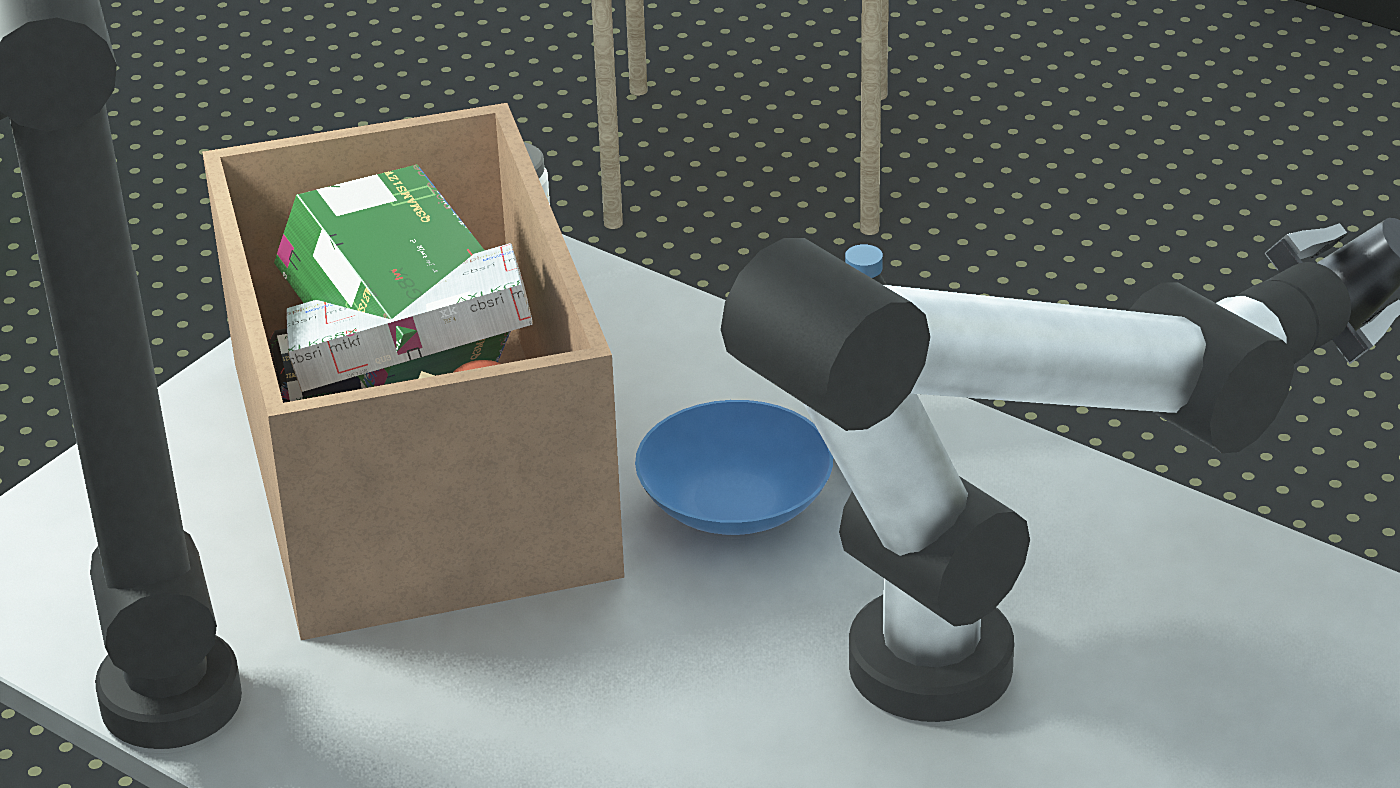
Distance from camera to the bowl at x=733, y=465: does it exceed 3.6 feet? Answer: yes
I want to know how far the box at x=435, y=316 is from the camera. Spell it out. Answer: seven feet
If you measured straight from the bowl at x=733, y=465 to the surface at x=141, y=742 with a ruler, what would you get? Spell it out. Answer: two feet
